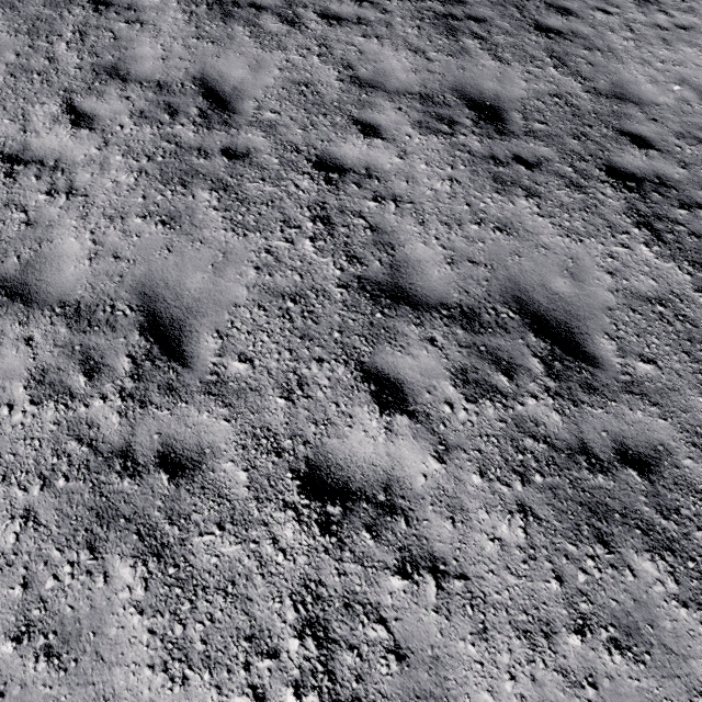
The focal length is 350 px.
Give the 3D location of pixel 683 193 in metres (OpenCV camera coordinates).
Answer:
(4.63, -2.19, 4.88)

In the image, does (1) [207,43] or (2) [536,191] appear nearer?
(2) [536,191]

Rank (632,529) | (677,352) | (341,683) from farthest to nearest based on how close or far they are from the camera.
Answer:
(677,352) → (632,529) → (341,683)

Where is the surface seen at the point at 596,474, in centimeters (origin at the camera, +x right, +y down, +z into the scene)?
(218, 110, 312)

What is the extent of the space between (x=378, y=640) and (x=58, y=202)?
230 inches

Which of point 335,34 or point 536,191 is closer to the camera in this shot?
point 536,191

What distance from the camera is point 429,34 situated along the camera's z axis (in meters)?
6.51

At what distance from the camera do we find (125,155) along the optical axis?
4.79 m

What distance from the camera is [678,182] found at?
498 cm

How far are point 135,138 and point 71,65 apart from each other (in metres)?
2.24

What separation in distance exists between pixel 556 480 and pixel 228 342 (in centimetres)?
335

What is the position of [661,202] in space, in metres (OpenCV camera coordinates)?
(4.23, -2.02, 4.77)

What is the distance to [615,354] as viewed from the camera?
3.68 m

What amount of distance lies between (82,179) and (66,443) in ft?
11.5

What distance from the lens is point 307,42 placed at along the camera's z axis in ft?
20.4

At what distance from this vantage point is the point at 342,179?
4746 millimetres

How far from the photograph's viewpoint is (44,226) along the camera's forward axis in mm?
4230

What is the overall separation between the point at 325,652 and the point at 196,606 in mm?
1030

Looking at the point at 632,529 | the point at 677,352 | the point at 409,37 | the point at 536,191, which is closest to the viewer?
the point at 632,529

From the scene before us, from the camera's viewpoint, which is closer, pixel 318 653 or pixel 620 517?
pixel 318 653

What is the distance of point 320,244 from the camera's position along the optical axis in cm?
424

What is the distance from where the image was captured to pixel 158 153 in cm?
484

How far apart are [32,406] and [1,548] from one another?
1.19 meters
